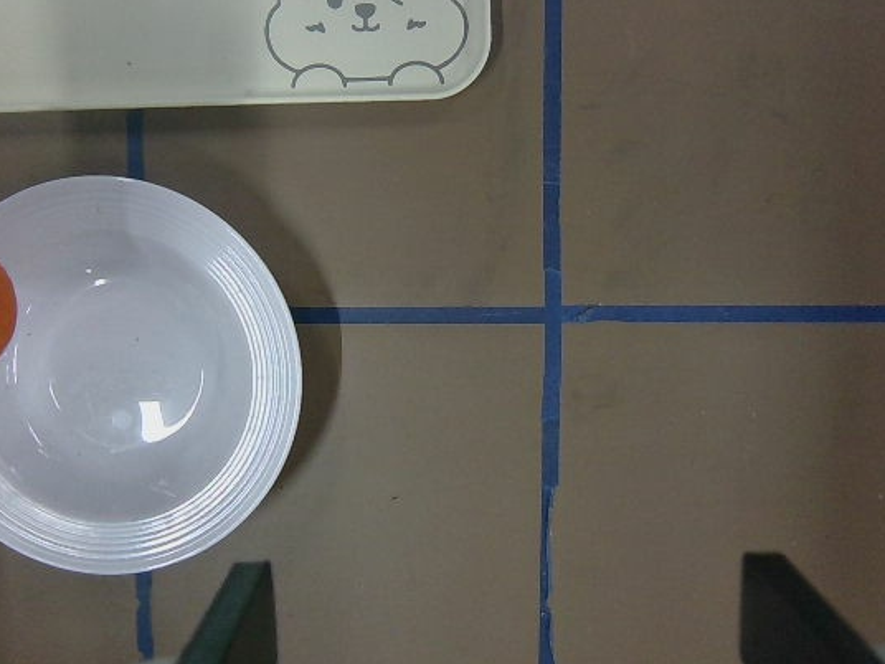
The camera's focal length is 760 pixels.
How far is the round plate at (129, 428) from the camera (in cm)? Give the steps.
Actual span ≈ 22.3 cm
Opposite edges: (60, 565), (170, 191)
Apparent span = √((170 - 60)² + (565 - 191)²) = 390 px
Depth = focal length · actual span / apparent span = 760 · 22.3 / 390 = 43.5 cm
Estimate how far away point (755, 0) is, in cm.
43.2
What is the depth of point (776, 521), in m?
0.452
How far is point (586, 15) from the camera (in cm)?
43.4
